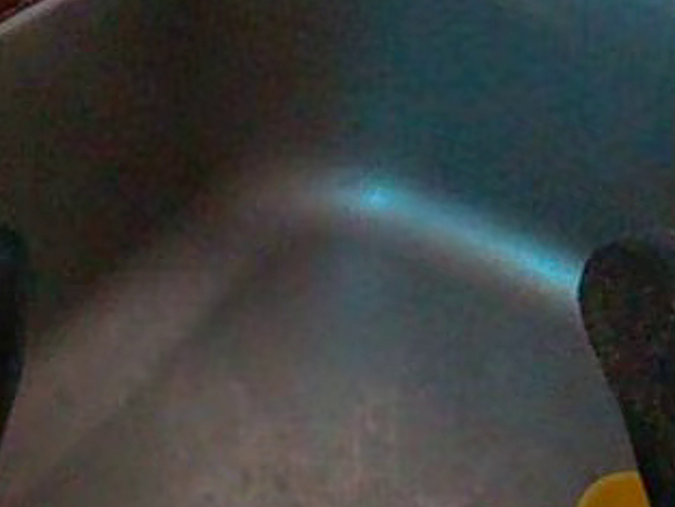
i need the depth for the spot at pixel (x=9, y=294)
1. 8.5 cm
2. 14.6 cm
1. 8.5 cm
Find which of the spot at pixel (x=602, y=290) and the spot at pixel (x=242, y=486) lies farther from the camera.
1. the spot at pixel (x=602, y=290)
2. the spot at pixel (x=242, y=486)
2. the spot at pixel (x=242, y=486)
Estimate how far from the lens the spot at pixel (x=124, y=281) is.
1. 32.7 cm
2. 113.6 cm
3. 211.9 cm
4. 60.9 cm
1. 32.7 cm
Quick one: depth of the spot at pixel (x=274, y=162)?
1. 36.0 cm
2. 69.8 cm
1. 36.0 cm
